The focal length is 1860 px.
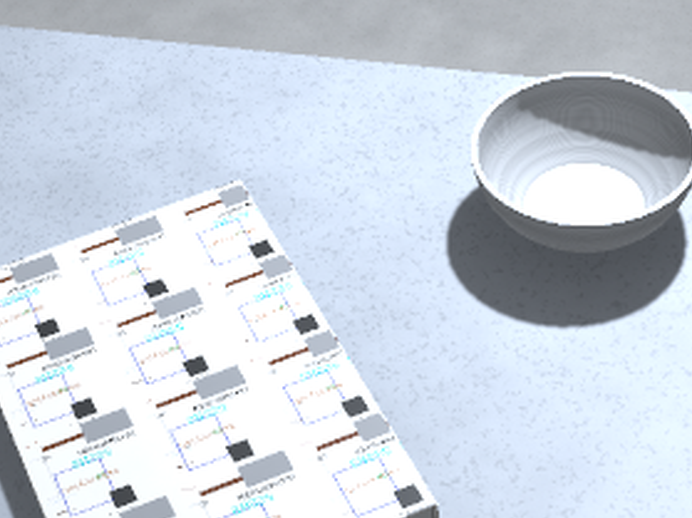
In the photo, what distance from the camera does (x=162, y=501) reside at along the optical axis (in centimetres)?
83.8

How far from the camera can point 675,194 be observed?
908 millimetres

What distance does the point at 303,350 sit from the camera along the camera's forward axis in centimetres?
89.5

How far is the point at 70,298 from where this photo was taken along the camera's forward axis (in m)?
0.931

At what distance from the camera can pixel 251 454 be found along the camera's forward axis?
2.800 ft

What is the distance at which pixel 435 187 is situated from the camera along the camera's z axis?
990 mm

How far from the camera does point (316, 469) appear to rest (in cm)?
84.5

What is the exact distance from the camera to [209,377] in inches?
34.94
